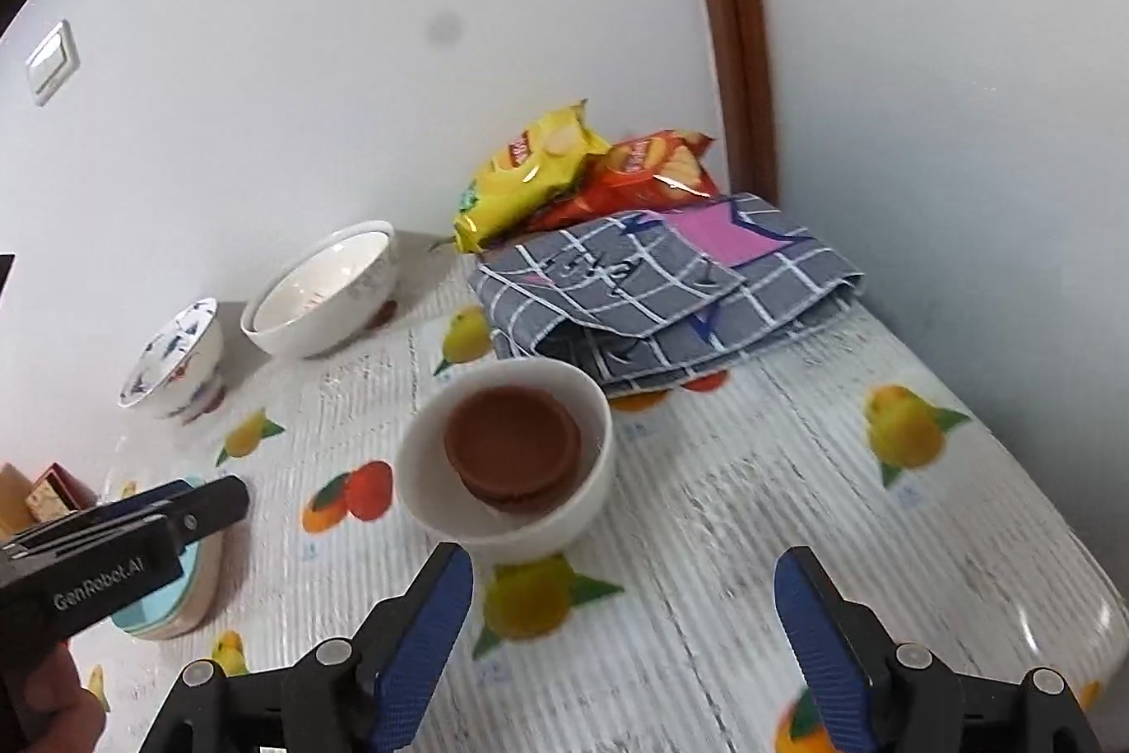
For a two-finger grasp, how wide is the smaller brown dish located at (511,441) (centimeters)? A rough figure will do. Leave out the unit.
7

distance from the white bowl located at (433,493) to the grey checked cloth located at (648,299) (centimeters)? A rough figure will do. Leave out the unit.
20

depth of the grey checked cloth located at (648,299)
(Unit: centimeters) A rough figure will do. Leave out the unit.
36

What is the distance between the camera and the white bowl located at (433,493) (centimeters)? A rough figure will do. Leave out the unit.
26

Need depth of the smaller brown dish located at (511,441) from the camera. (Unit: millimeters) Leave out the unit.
267

